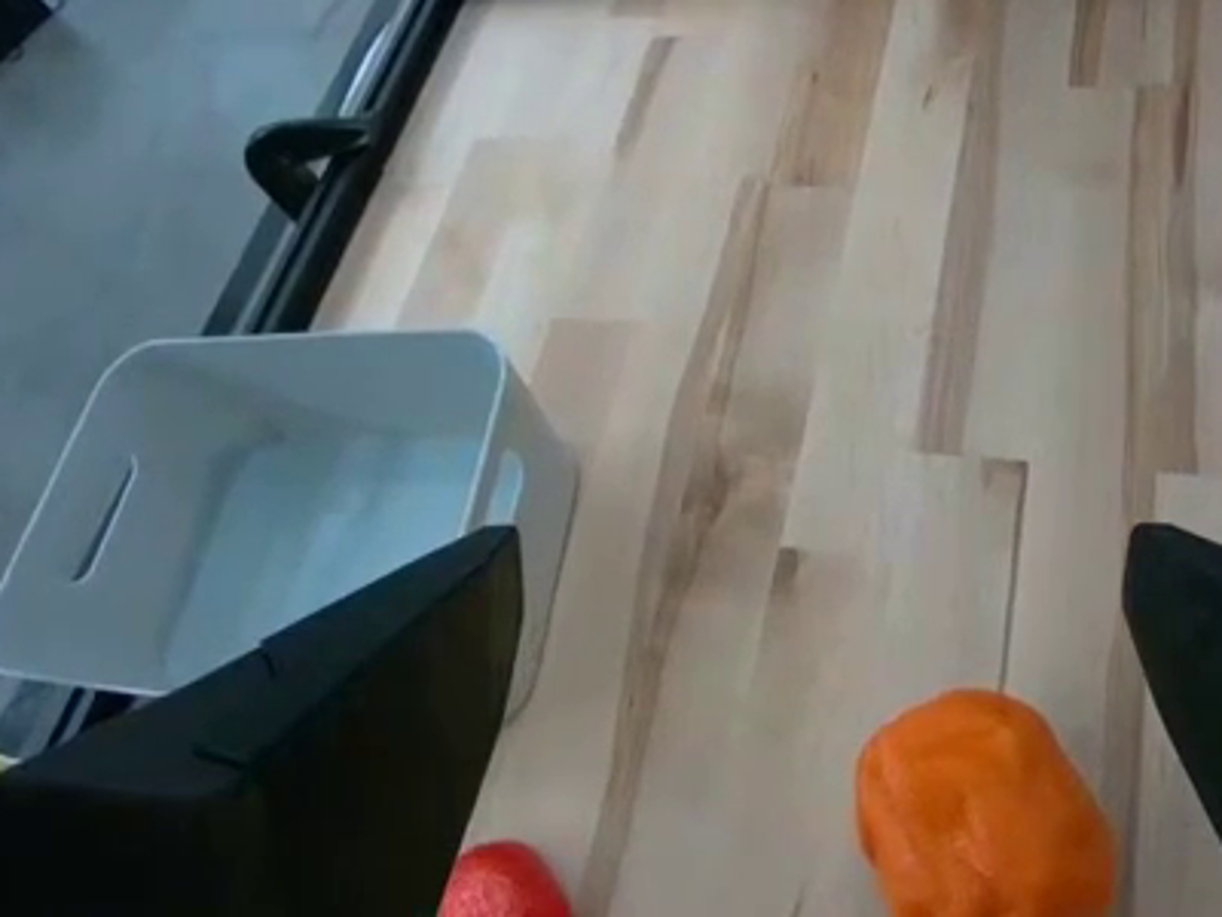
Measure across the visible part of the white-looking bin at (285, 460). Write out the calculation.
True span ≈ 21.1 cm
Opposite edges: (43, 496), (568, 529)
Span in pixels = √((568 - 43)² + (529 - 496)²) = 526 px
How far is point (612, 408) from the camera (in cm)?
42.8
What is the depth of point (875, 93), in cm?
47.1
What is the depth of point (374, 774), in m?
0.072
